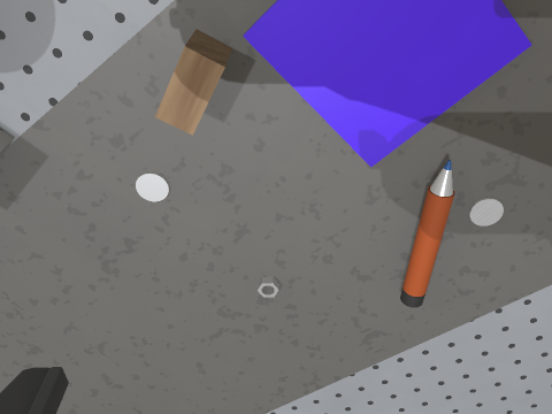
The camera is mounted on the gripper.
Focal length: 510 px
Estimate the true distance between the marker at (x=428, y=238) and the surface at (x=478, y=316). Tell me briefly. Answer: Straight line: 9.7 cm.
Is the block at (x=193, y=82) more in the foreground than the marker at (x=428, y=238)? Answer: yes
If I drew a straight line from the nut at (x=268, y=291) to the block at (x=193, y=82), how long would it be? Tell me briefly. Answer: Somewhere around 16.4 cm.
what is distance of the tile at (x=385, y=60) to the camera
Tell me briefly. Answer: 25.8 cm, roughly.
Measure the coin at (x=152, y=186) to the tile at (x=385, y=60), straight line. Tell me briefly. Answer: 15.4 cm or so.
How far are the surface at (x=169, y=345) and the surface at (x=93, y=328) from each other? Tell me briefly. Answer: ~5.7 cm
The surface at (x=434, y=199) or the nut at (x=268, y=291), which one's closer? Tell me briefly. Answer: the surface at (x=434, y=199)
